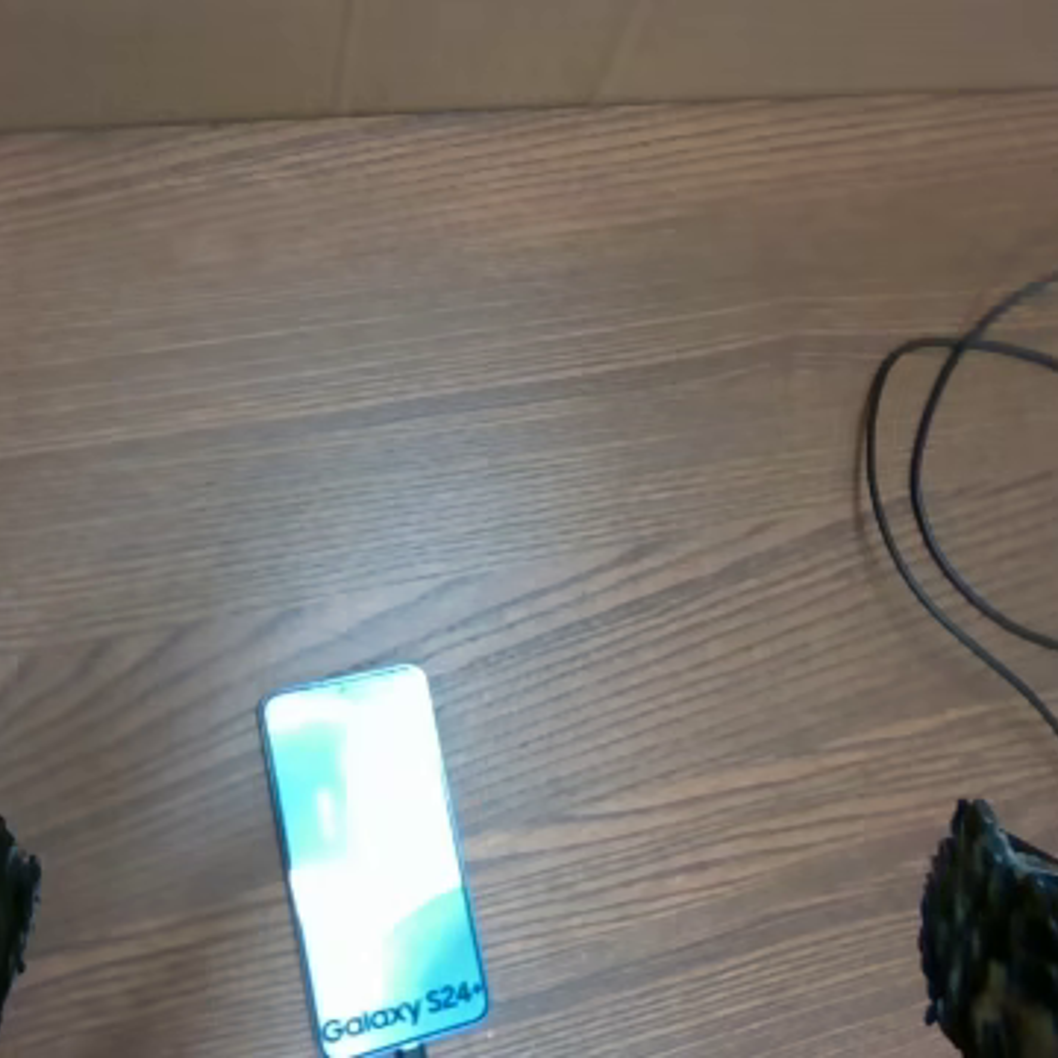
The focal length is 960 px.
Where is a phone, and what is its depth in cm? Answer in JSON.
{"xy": [354, 750], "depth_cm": 43.0}
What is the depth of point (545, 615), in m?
0.475
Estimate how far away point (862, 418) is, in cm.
54.8
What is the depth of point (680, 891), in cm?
45.8
